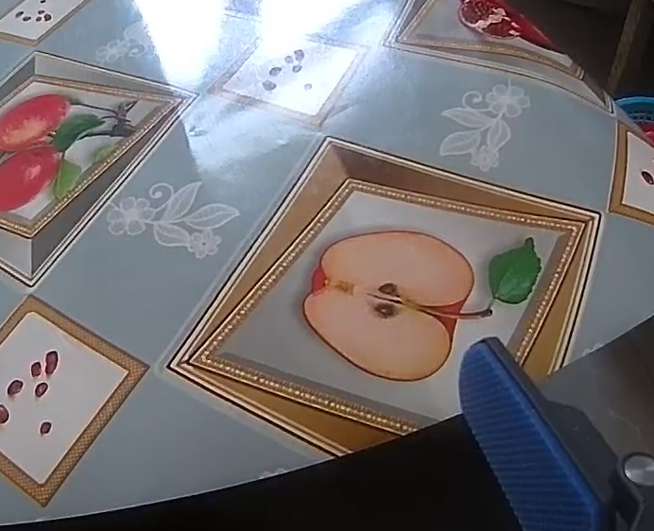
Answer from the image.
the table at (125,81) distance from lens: 298 mm
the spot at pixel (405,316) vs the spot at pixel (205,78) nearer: the spot at pixel (405,316)
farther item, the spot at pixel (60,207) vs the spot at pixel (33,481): the spot at pixel (60,207)
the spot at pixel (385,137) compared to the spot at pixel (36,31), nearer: the spot at pixel (385,137)
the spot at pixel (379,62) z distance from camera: 296 mm
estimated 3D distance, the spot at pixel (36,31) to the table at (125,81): 105 mm
